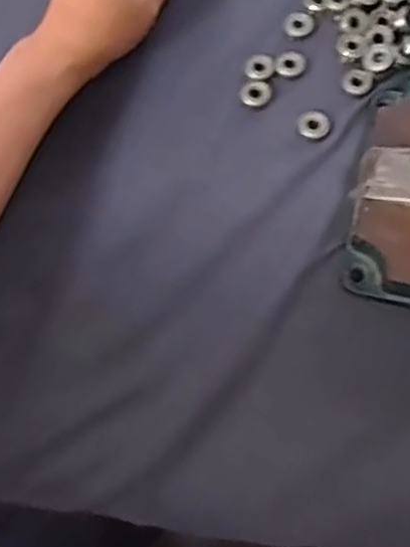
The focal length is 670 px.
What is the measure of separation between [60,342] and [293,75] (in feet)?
0.760

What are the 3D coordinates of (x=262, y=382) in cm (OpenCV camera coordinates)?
(3.3, 5.9, 38.3)

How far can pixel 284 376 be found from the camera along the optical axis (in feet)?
1.256

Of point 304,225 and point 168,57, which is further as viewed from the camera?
point 168,57

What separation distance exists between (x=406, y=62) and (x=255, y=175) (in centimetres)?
13.7

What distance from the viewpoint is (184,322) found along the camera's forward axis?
404 millimetres

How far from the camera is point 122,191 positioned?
433 millimetres

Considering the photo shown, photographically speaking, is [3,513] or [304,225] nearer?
[304,225]

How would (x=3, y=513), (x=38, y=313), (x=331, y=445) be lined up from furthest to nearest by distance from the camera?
(x=3, y=513), (x=38, y=313), (x=331, y=445)

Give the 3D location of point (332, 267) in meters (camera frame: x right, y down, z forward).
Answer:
(0.077, -0.003, 0.402)

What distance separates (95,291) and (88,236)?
3.4 centimetres

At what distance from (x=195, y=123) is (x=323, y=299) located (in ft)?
0.488

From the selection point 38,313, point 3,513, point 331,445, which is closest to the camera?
point 331,445

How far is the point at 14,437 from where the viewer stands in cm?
38.9

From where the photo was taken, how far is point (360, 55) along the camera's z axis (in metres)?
0.445

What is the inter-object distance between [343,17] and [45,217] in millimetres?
250

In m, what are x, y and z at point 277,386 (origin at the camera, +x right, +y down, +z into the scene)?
(0.041, 0.061, 0.382)

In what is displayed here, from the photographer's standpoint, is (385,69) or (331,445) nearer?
(331,445)

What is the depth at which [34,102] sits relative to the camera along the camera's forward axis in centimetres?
40.6

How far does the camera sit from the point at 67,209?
42.9 centimetres

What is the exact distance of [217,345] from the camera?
0.395m

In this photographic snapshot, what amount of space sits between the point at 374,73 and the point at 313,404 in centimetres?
22.8

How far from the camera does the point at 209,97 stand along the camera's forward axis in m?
0.454
